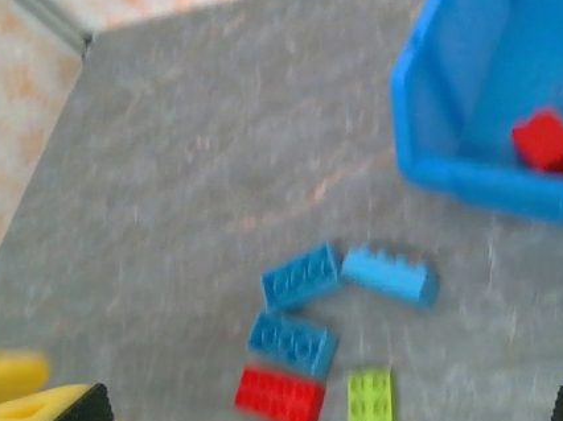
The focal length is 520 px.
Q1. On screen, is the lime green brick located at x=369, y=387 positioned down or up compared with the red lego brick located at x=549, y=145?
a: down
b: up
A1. a

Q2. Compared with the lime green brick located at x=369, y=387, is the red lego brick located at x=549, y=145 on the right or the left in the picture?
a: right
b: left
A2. a

